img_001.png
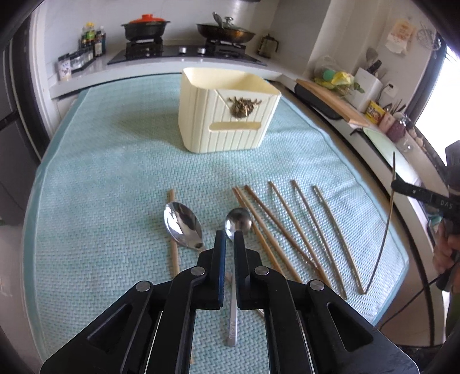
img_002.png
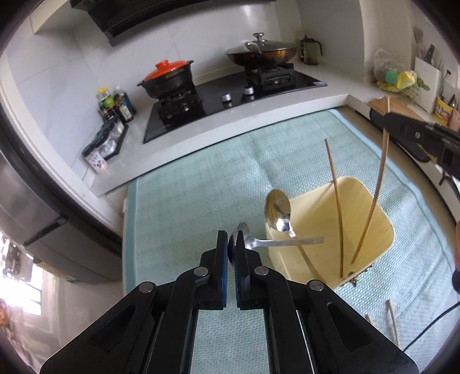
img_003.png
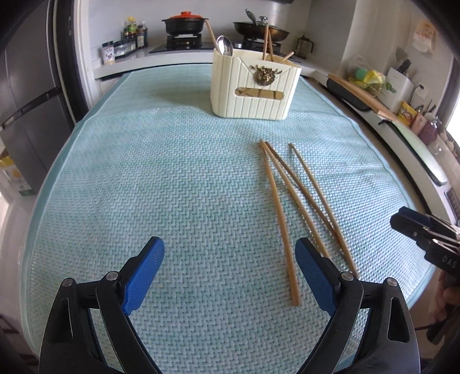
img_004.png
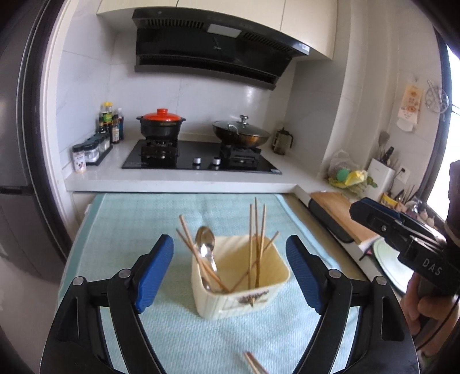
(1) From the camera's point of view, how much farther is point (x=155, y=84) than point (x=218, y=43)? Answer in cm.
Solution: 17.2 centimetres
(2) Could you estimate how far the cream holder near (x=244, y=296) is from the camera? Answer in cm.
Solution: 23.7 centimetres
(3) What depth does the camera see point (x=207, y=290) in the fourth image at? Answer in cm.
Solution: 23.2 centimetres
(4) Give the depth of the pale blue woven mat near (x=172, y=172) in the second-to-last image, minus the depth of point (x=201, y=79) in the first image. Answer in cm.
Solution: -7.0 centimetres
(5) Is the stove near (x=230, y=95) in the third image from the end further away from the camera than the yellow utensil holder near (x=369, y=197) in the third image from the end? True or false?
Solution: True
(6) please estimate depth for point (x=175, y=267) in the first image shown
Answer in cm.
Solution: 18.0 centimetres
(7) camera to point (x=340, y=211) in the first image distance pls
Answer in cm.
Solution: 29.0 centimetres
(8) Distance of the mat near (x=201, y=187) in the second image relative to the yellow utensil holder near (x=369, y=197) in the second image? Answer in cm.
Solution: 35.0 centimetres
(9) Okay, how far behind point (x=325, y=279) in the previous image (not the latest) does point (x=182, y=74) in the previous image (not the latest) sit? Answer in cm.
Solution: 39.6 centimetres
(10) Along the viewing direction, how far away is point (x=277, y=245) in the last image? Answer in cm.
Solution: 49.4 centimetres
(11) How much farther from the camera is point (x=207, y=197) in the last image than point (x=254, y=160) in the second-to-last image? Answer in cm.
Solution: 39.7 centimetres
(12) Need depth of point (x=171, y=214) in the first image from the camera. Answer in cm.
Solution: 19.9 centimetres
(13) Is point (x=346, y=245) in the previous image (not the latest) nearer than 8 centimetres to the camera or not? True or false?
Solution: False
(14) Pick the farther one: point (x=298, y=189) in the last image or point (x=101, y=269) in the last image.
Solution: Point (x=298, y=189) in the last image
